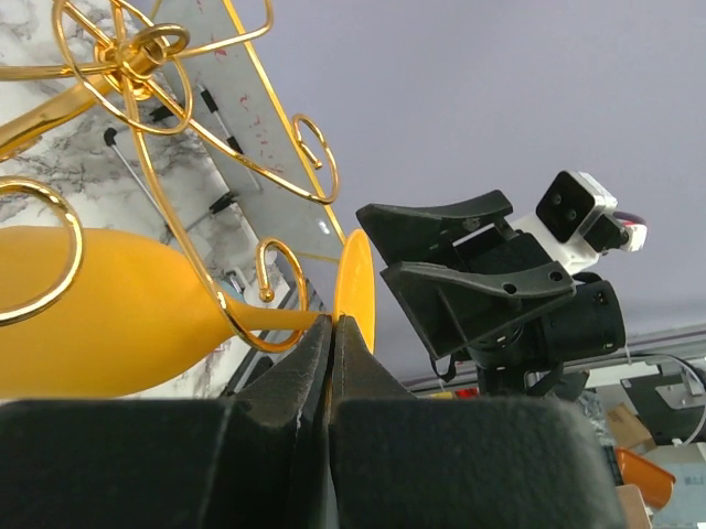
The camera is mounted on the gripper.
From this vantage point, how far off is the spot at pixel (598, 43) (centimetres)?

Roughly 52.7 centimetres

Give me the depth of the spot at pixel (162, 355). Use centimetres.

Roughly 17.8 centimetres

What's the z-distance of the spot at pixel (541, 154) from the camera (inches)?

Roughly 24.2 inches

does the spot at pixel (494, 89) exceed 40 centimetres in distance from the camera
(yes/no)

Yes

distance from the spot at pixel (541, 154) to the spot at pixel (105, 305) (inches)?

Roughly 23.7 inches

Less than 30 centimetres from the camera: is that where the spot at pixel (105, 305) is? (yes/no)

Yes

